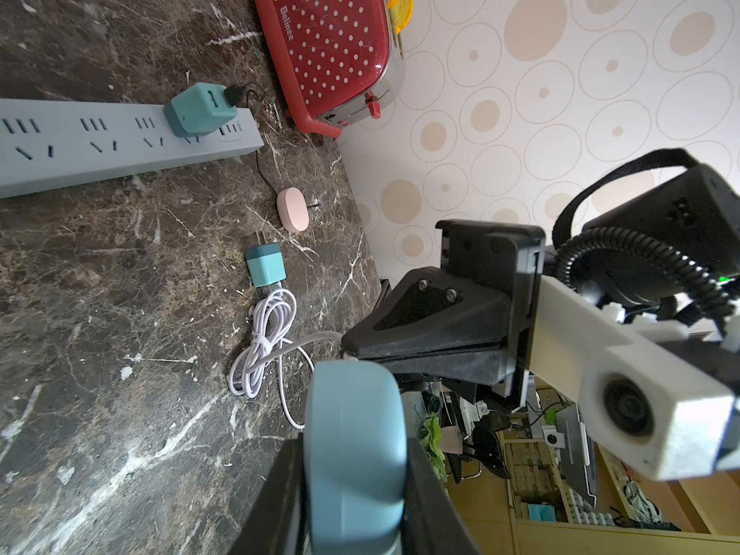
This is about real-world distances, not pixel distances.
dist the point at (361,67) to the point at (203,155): 11.5 in
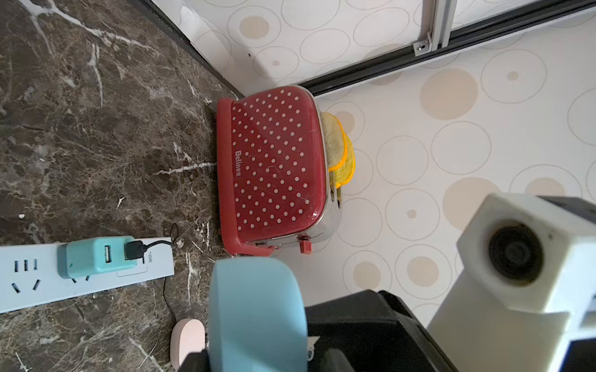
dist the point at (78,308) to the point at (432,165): 26.0 in
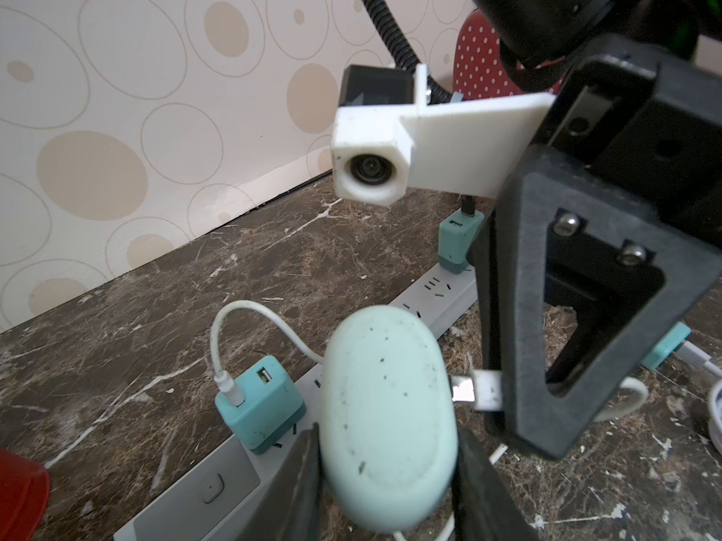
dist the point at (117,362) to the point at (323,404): 13.1 in
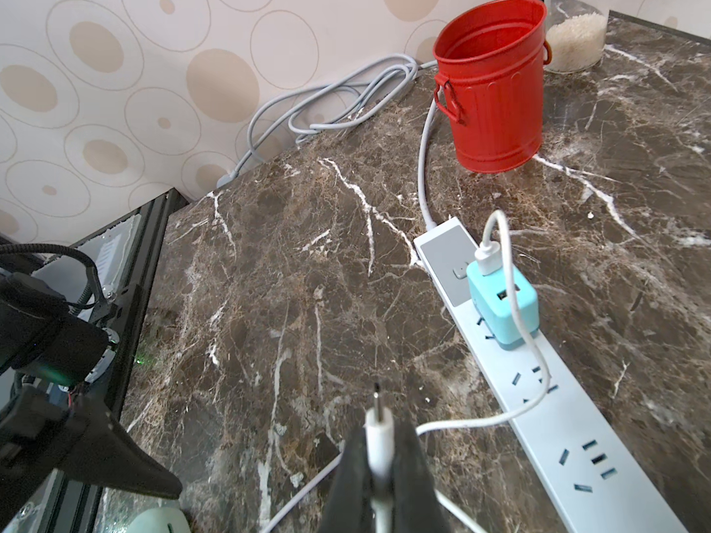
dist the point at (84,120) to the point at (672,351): 29.1 in
